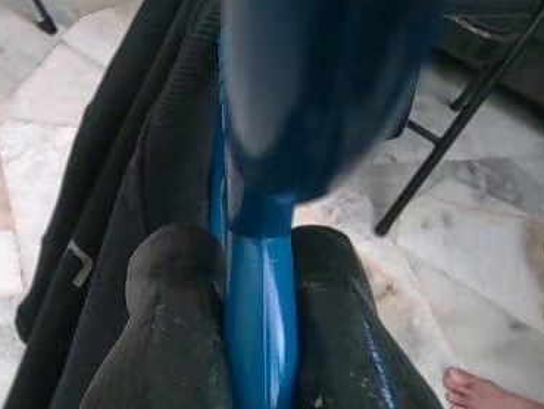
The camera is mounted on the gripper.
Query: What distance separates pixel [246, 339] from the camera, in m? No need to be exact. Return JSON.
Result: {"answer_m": 0.07}
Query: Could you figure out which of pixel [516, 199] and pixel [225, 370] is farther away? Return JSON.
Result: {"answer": "pixel [516, 199]"}
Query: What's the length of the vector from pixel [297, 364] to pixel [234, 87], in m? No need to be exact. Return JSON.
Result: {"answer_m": 0.03}
